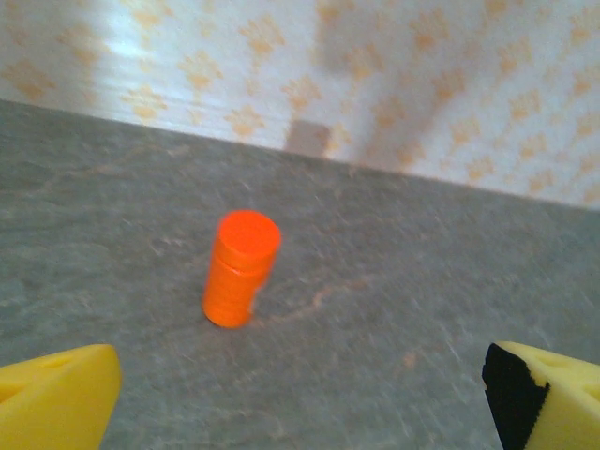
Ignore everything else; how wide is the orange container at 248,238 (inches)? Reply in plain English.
From the image, the width of the orange container at 248,238 is estimated at 1.9in.

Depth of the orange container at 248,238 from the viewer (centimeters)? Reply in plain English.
The orange container at 248,238 has a depth from the camera of 29.1cm.

